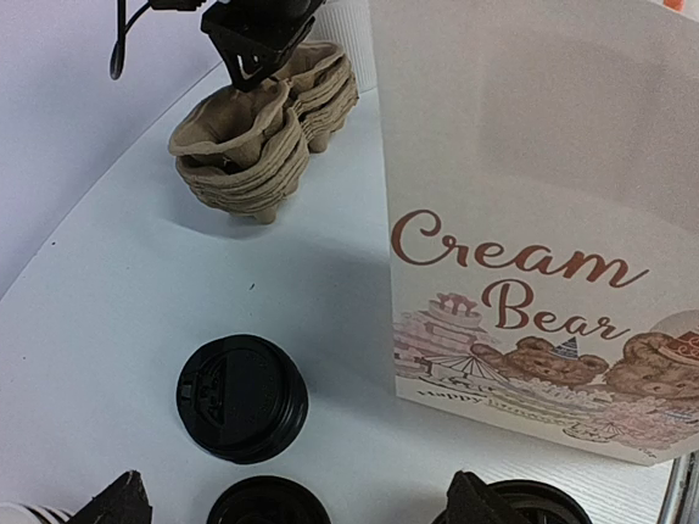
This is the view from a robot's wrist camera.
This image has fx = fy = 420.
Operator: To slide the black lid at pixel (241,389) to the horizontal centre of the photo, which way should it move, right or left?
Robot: Right
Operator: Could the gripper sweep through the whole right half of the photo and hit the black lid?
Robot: No
